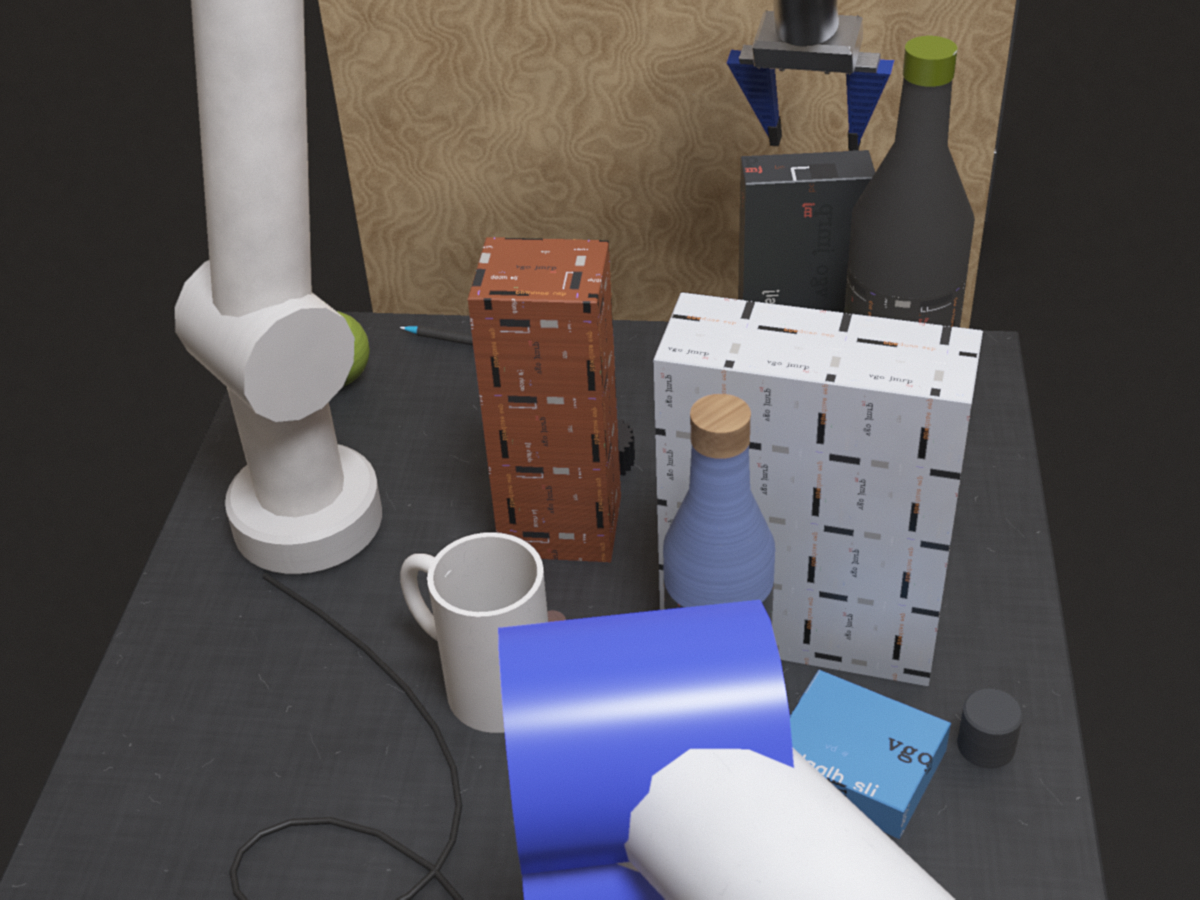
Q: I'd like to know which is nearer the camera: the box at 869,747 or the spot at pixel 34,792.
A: box at 869,747
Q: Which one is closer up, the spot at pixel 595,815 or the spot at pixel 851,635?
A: spot at pixel 595,815
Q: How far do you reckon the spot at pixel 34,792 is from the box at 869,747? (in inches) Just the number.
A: 56.3
